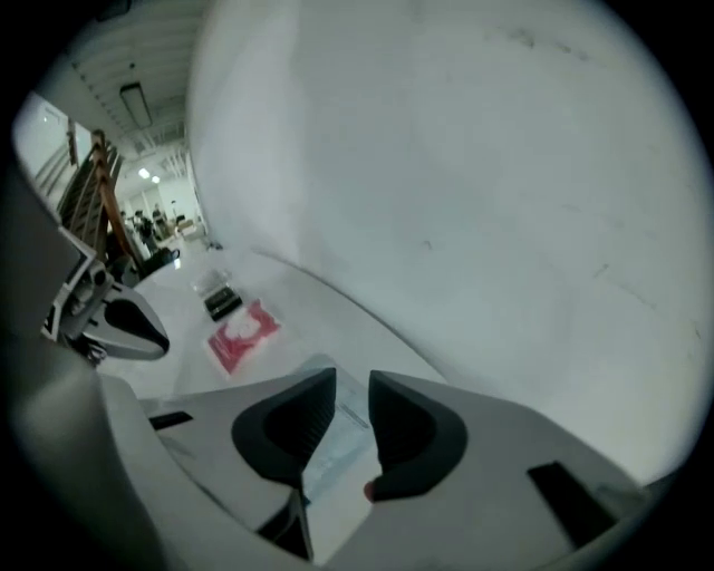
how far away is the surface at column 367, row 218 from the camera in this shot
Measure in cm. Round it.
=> 18 cm
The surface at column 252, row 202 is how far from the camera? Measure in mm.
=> 385 mm
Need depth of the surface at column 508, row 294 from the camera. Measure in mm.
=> 114 mm
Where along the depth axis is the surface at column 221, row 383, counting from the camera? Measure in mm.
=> 162 mm
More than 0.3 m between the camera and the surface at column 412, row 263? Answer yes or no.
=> No
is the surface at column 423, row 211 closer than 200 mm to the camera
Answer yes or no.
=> Yes
